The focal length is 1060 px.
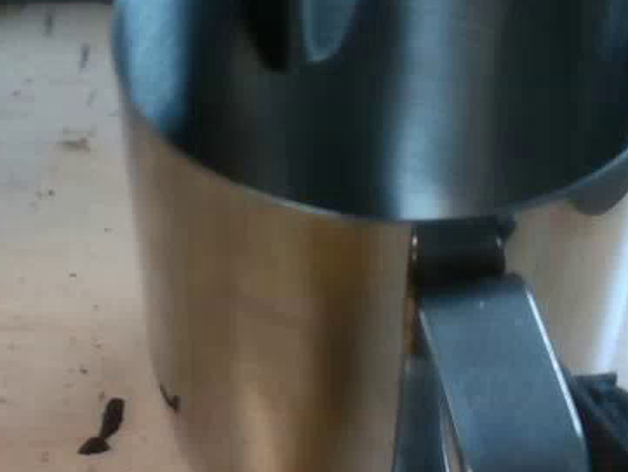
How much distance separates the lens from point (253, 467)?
0.558 feet

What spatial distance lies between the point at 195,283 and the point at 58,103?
0.137m

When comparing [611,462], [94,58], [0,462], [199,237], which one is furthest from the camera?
[94,58]

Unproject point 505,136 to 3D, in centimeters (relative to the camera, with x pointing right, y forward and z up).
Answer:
(3.3, 18.9, 1.7)

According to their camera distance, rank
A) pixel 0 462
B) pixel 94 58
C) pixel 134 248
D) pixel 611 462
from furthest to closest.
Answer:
1. pixel 94 58
2. pixel 134 248
3. pixel 0 462
4. pixel 611 462

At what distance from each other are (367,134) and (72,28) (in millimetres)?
118

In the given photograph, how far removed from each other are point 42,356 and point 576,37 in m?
0.120

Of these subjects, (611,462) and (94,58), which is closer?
(611,462)

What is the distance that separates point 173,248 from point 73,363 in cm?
8.2

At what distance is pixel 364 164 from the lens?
0.666 feet

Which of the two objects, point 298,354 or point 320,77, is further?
point 320,77

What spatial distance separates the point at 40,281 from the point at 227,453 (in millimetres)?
75

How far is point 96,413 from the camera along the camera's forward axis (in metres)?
0.206

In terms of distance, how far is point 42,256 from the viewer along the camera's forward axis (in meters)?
0.232

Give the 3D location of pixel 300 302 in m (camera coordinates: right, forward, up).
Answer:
(-0.002, 0.131, -0.008)

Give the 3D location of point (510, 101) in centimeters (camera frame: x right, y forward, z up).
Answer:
(3.4, 18.6, 2.3)

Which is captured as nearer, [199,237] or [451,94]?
[199,237]

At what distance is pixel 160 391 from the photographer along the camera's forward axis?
20.3cm

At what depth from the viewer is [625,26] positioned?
0.531 ft

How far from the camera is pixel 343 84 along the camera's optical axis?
0.193 m

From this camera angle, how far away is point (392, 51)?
189mm

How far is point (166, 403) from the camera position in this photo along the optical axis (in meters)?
0.203
